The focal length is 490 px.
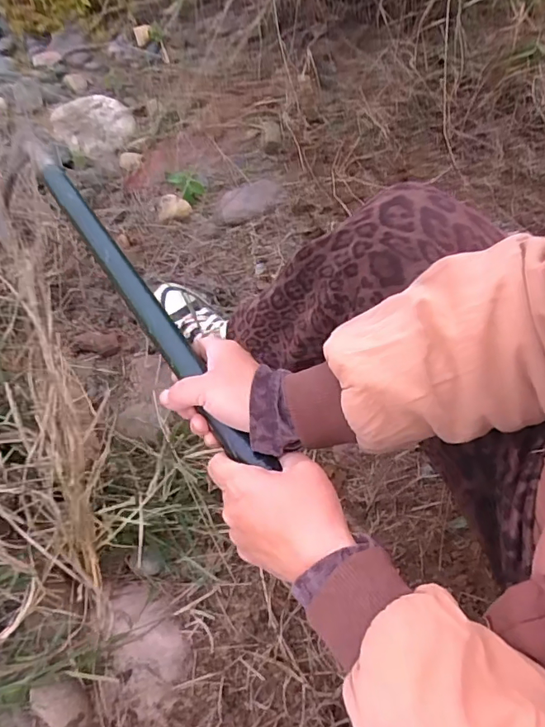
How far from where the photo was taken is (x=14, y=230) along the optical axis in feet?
2.836

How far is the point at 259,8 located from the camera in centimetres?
106.3

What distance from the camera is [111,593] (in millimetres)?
653

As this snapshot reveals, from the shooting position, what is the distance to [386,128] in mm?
992

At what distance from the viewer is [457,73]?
986 millimetres

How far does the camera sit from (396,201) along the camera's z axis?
1.249 feet

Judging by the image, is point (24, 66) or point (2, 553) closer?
point (2, 553)

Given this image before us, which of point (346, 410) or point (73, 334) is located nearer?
point (346, 410)

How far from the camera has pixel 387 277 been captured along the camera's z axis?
383 millimetres

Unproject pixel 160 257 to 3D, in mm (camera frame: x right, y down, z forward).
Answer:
(-197, -187, 913)

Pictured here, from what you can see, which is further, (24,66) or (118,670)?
(24,66)

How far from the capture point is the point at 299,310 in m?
0.503

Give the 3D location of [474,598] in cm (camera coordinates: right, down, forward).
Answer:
(25.2, 29.3, 57.9)

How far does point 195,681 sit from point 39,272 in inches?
25.86

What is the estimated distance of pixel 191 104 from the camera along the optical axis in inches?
41.45

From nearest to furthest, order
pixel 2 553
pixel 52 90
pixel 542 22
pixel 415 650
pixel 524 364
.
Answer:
pixel 415 650 < pixel 524 364 < pixel 2 553 < pixel 542 22 < pixel 52 90

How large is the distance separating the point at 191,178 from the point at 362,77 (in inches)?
17.68

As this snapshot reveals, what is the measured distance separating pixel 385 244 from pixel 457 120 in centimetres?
73.0

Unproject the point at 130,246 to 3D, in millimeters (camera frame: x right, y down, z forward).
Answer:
(-253, -208, 929)

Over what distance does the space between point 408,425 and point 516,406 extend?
70 millimetres

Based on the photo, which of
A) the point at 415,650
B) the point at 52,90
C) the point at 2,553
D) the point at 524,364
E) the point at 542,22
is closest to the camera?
the point at 415,650

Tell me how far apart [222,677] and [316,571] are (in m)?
0.429

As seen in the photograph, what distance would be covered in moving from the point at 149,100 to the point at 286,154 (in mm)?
337
